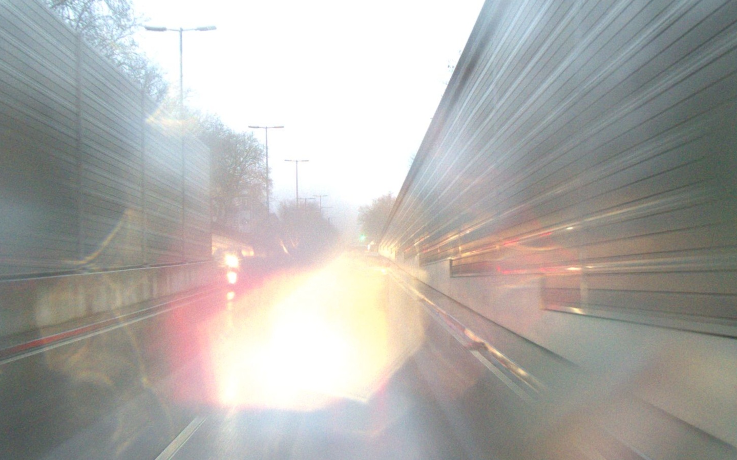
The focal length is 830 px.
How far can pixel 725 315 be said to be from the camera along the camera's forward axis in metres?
6.21

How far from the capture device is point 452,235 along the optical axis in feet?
79.2

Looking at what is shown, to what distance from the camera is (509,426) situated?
7.38 m

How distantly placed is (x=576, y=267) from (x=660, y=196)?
9.37 feet

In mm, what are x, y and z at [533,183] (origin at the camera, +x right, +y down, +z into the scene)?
(2567, -686, 12882)

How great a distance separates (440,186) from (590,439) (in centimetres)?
2061

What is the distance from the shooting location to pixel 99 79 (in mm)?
18145

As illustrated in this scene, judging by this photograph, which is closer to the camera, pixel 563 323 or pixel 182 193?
pixel 563 323

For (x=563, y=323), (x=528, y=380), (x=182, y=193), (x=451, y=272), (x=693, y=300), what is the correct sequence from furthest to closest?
1. (x=182, y=193)
2. (x=451, y=272)
3. (x=563, y=323)
4. (x=528, y=380)
5. (x=693, y=300)

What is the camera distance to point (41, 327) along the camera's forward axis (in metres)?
14.1

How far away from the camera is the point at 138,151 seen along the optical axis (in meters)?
21.3

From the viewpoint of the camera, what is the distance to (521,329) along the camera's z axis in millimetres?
13907

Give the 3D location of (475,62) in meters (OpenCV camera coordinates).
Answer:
(2.42, -3.64, 18.89)

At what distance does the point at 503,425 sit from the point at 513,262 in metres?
7.43

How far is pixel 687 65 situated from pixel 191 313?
21908mm

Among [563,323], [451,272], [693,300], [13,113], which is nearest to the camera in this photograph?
[693,300]

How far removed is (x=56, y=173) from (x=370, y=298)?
1129 cm

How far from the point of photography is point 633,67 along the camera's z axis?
819 cm

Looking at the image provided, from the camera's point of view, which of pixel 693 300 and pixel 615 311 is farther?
pixel 615 311

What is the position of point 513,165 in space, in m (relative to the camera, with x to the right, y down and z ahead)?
(2.54, -1.07, 14.46)

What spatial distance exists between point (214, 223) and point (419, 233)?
31.7 feet

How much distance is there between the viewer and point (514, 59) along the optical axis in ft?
46.6
